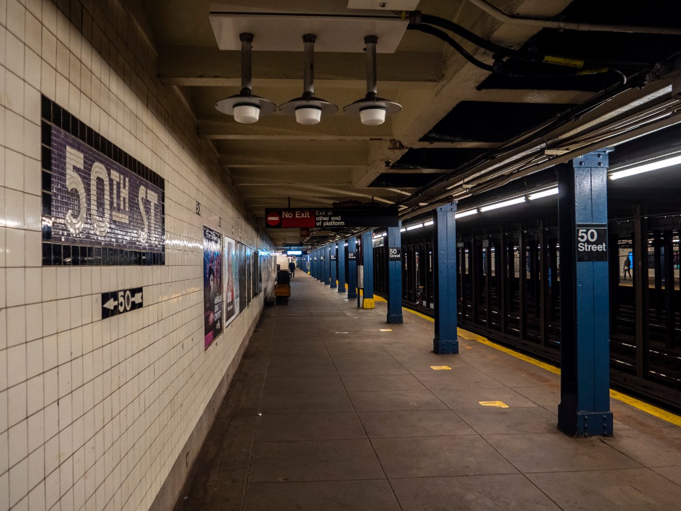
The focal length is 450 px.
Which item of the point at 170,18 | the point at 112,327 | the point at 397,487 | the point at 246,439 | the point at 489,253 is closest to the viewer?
the point at 112,327

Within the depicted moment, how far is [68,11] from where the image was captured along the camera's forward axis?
2229 millimetres

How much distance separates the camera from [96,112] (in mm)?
2509

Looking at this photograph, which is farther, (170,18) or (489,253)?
(489,253)

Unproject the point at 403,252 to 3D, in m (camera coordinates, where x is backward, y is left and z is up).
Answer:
(-24.53, -3.47, 0.19)

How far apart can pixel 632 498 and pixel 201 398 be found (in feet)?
14.5

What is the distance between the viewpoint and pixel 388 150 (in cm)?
573

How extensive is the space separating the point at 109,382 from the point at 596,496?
13.5ft

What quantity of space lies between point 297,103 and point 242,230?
303 inches

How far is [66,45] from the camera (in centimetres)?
221

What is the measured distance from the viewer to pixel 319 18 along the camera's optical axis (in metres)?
2.77

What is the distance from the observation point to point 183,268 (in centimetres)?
428

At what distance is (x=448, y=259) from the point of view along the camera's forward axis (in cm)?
1022

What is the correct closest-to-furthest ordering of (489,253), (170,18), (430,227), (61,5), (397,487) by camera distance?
(61,5) < (170,18) < (397,487) < (489,253) < (430,227)

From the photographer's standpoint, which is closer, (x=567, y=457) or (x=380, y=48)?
(x=380, y=48)

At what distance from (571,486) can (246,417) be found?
384 cm

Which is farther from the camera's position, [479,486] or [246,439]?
[246,439]

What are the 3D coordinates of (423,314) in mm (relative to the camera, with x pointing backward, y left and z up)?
(-18095, -3357, -2372)

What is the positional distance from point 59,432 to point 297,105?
86.9 inches

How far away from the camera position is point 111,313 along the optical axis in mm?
2626

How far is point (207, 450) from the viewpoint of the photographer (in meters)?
4.96

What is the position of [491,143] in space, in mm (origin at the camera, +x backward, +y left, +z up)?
(-5545, -1859, 1385)

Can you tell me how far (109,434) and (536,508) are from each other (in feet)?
11.2
